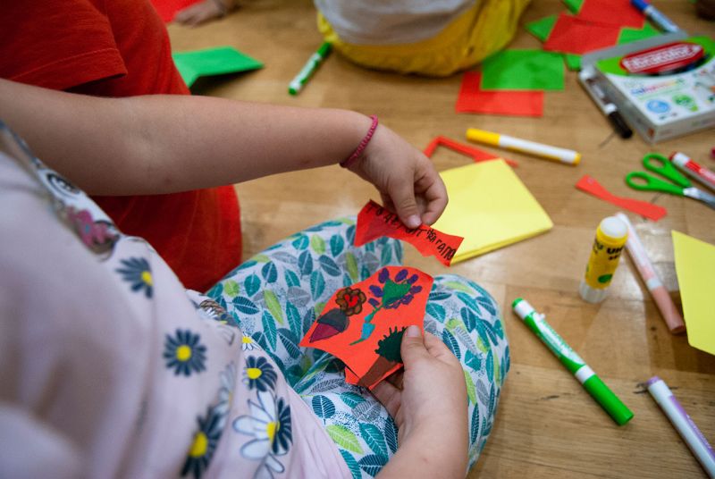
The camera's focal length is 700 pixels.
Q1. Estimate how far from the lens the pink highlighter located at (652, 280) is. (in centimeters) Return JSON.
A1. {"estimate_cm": 66.6}

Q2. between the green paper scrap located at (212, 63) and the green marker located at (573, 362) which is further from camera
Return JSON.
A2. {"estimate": "green paper scrap"}

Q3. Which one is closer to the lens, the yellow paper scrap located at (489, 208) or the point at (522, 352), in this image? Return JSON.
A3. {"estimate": "point at (522, 352)"}

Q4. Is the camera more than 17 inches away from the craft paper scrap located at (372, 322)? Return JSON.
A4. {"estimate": true}

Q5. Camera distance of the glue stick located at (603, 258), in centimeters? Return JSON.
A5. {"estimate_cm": 61.6}

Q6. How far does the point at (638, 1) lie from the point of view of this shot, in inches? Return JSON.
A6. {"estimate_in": 37.6}

